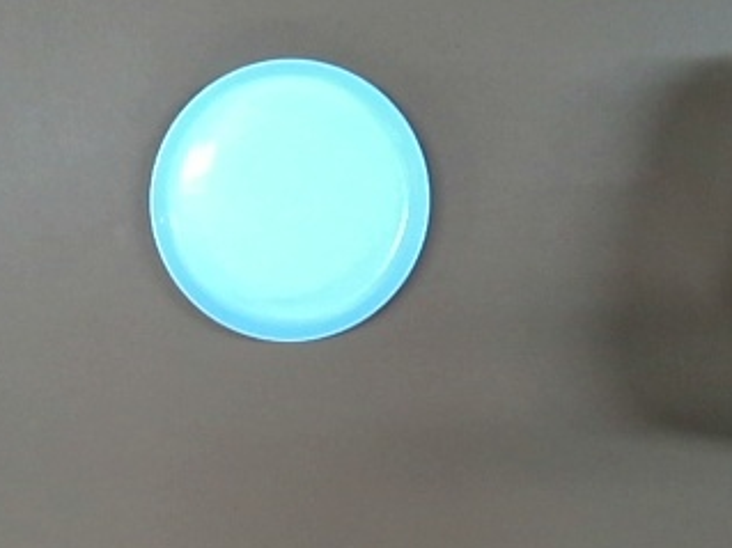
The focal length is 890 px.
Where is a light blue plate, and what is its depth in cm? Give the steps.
Position in the image: (290, 191)
Edges: (289, 60), (289, 340)
Span in pixels = 340 − 60 = 280 px
Real span ≈ 18.5 cm
Distance from the camera = focal length × real span ÷ span in pixels = 890 × 18.5 ÷ 280 = 58.8 cm
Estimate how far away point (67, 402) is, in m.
0.637
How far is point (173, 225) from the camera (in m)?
0.602
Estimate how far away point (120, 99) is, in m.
0.602
